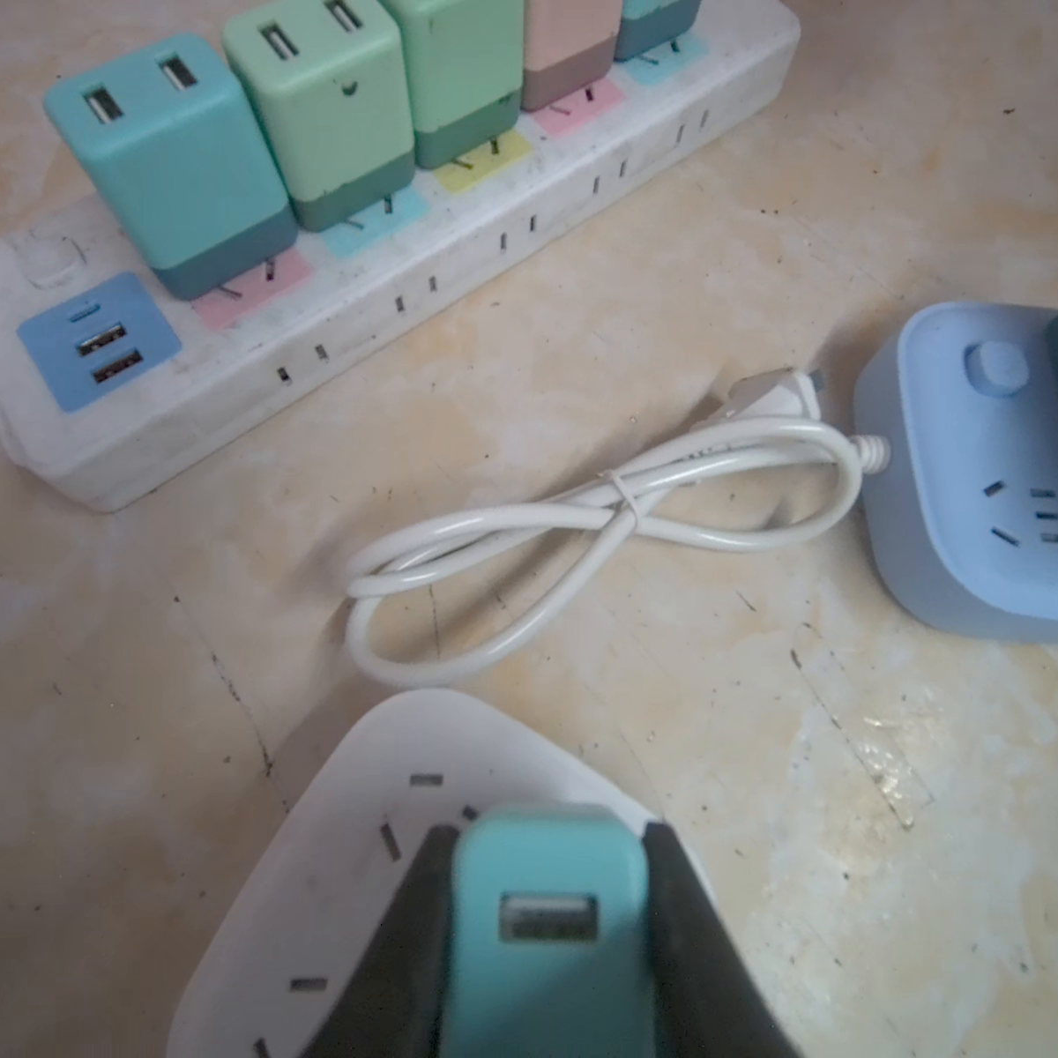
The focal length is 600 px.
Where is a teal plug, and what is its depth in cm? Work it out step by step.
Pixel: (549, 924)
Edge pixels: (451, 931), (648, 931)
Span in pixels = 648 - 451 = 197 px
Actual span ~ 2.5 cm
Depth = focal length * actual span / span in pixels = 600 * 2.5 / 197 = 7.6 cm
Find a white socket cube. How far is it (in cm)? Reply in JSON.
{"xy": [366, 871], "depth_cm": 13.1}
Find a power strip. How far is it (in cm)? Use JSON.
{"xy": [331, 367], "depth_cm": 19.4}
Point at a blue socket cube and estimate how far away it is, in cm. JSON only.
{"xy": [972, 512], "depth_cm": 16.6}
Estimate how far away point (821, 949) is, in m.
0.155
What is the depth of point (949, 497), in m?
0.168
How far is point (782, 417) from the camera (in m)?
0.164
